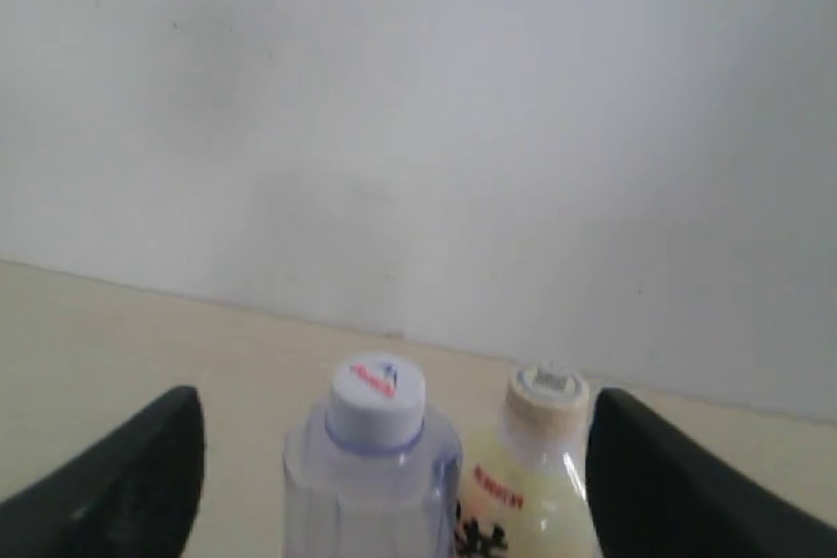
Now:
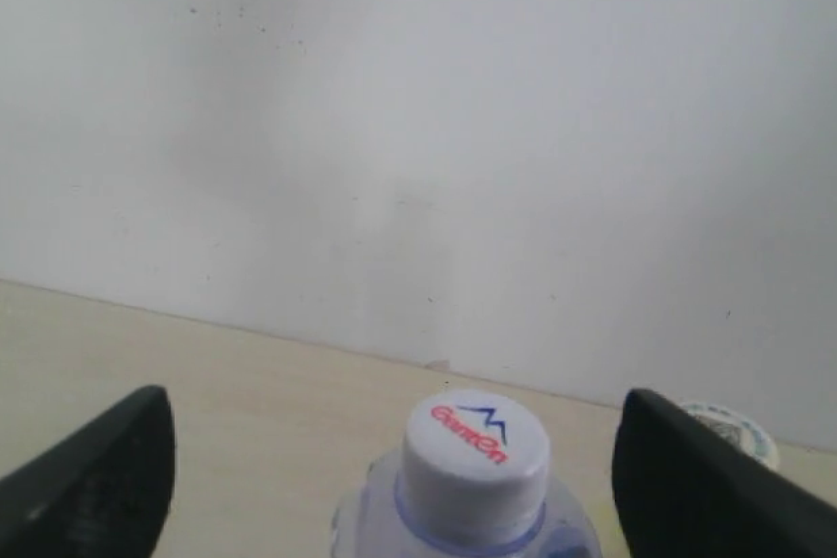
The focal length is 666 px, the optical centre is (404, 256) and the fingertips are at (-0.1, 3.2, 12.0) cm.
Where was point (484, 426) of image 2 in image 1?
[384, 377]
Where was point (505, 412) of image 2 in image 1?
[399, 368]
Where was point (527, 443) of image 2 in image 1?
[409, 387]
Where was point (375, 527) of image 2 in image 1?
[314, 442]
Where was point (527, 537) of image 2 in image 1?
[411, 443]
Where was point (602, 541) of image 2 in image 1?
[466, 447]
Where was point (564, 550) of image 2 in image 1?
[435, 450]
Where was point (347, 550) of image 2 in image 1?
[294, 457]
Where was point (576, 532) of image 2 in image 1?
[445, 440]
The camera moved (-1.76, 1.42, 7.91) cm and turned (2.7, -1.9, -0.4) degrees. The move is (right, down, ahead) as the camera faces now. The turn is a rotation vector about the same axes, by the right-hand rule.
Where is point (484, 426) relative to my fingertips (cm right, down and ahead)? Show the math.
In image 1: (384, 377)
Lens distortion: small
Corrected for the turn = (384, 377) rotated by (-2.7, 1.9, 0.4) degrees = (405, 410)
Disparity in x = 405 - 484 = -79 px
Pixels from centre = 405 - 404 = 1 px
Depth = (focal length × move right - pixels from centre × move ahead) / disparity = (666 × (-1.76) - 1 × 7.91) / (-79) = (-1172.16 - 7.91) / (-79) = -1180.07 / (-79) = 14.9 cm
Right of the camera = (x - centre x) × depth / focal length = (484 - 404) × 14.9 / 666 = 1.8 cm
Down from the camera = (y - centre y) × depth / focal length = (426 - 256) × 14.9 / 666 = 3.8 cm
Offset = (right, down, depth) - fingertips = (1.8, 3.8, 14.9) - (-0.1, 3.2, 12.0) = (1.9, 0.6, 2.9) cm
If I closed now, would that point be between the fingertips? no
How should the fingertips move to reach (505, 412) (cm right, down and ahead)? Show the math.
In image 1: (399, 368)
Lens distortion: small
Corrected for the turn = (399, 368) rotated by (-2.7, 1.9, 0.4) degrees = (420, 401)
Disparity in x = 420 - 505 = -85 px
Pixels from centre = 420 - 404 = 16 px
Depth = (focal length × move right - pixels from centre × move ahead) / disparity = (666 × (-1.76) - 16 × 7.91) / (-85) = (-1172.16 - 126.56) / (-85) = -1298.72 / (-85) = 15.3 cm
Right of the camera = (x - centre x) × depth / focal length = (505 - 404) × 15.3 / 666 = 2.3 cm
Down from the camera = (y - centre y) × depth / focal length = (412 - 256) × 15.3 / 666 = 3.6 cm
Offset = (right, down, depth) - fingertips = (2.3, 3.6, 15.3) - (-0.1, 3.2, 12.0) = (2.4, 0.4, 3.3) cm
If I closed now, would that point be between the fingertips? no
